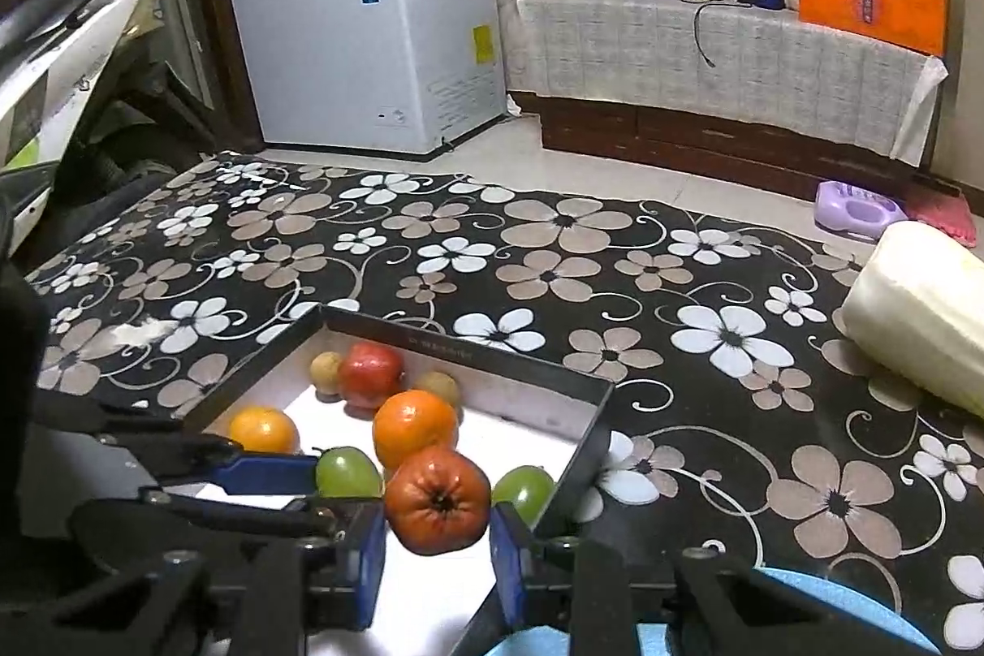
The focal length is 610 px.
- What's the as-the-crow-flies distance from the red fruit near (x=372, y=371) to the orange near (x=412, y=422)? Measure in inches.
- 2.1 inches.
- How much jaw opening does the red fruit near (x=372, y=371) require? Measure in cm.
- 3.1 centimeters.
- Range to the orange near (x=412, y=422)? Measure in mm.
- 254 millimeters.
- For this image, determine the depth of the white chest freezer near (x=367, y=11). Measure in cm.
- 159.2 centimeters.
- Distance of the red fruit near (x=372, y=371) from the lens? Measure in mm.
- 299 millimeters.
